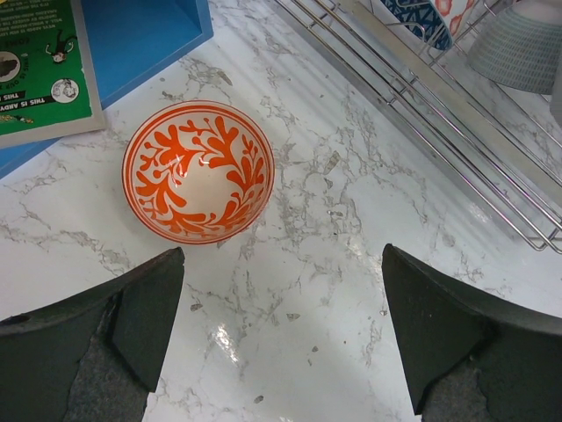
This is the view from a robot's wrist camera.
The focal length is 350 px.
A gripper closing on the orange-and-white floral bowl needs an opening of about 11.4 cm.
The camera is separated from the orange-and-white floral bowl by 30.8 cm.
